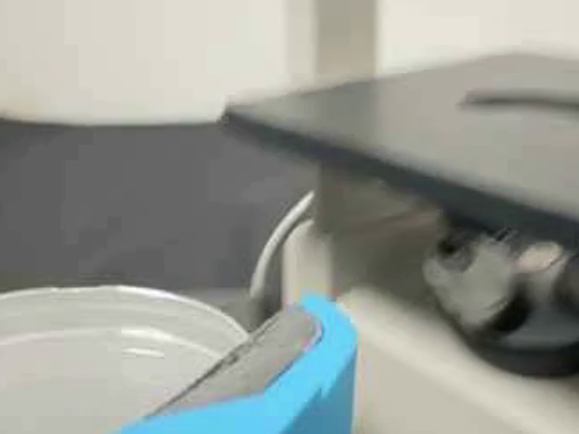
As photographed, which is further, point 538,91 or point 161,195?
point 161,195

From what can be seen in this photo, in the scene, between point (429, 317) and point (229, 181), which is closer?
point (429, 317)

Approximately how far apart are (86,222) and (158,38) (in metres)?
0.44

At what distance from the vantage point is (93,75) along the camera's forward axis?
1112 millimetres

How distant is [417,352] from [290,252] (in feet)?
0.26

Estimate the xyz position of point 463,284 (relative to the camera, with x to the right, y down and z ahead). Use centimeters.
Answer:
(5.6, 2.2, 24.9)

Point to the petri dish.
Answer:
(18, 379)

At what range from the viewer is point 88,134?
3.328 ft

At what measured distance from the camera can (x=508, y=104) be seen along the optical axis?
296 millimetres

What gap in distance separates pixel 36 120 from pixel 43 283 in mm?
547

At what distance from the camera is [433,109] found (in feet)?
0.92

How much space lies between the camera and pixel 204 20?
42.87 inches

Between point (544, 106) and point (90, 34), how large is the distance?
90.1 centimetres

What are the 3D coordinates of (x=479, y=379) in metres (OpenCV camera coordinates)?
(0.068, 0.058, 0.272)

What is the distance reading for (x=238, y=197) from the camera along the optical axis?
78.0cm

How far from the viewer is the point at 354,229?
1.096 ft

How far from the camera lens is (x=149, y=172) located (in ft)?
2.85

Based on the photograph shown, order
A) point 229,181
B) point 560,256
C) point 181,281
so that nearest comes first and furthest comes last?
point 560,256
point 181,281
point 229,181
